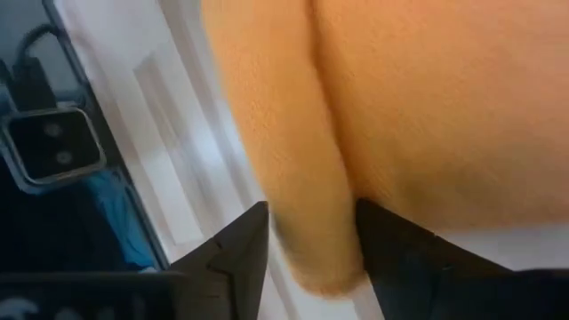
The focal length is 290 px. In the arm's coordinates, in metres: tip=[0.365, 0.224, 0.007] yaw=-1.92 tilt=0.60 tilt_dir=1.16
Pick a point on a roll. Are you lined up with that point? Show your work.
Roll: at (307, 204)
Spot straight below the gripper: (313, 210)
Offset right in the image: about 0.002 m
Offset up in the image: about 0.007 m
Image right, in the arm's axes = (cos(yaw), sin(yaw)) = (cos(-1.92), sin(-1.92)) = (-0.342, -0.940)
Image up, in the arm's axes = (-sin(yaw), cos(yaw)) = (0.940, -0.342)
Move = offset right * image right + offset up * image up = 0.002 * (-0.342, -0.940) + 0.007 * (0.940, -0.342) = (0.006, -0.004) m
New position = tip + move = (0.365, 0.224) + (0.006, -0.004) = (0.371, 0.220) m
Length of the move = sqrt(0.006^2 + (-0.004)^2) = 0.007 m
Lined up (within 0.02 m)? 0.007 < 0.02, so yes
